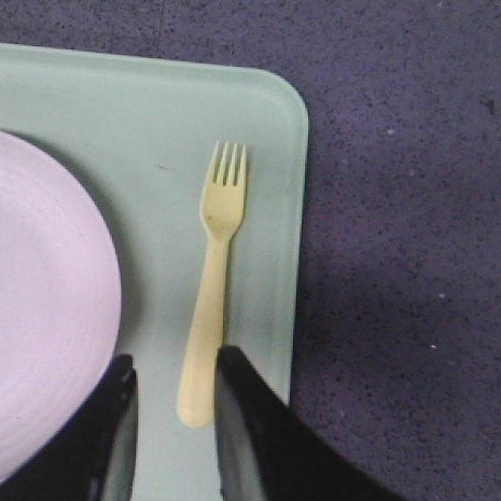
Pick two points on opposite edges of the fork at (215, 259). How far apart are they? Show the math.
Physical size ≈ 16.2 cm
Edges: (195, 427), (229, 143)
Size in the image = √((229 - 195)² + (427 - 143)²) = 286 px
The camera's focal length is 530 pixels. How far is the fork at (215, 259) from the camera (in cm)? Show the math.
Distance = focal length · physical size / size in the image = 530 · 16.2 / 286 = 30.0 cm
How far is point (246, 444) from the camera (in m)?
0.078
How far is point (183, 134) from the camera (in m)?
0.320
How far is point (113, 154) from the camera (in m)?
0.318
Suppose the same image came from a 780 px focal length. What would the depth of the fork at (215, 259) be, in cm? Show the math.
Distance = focal length · physical size / size in the image = 780 · 16.2 / 286 = 44.2 cm
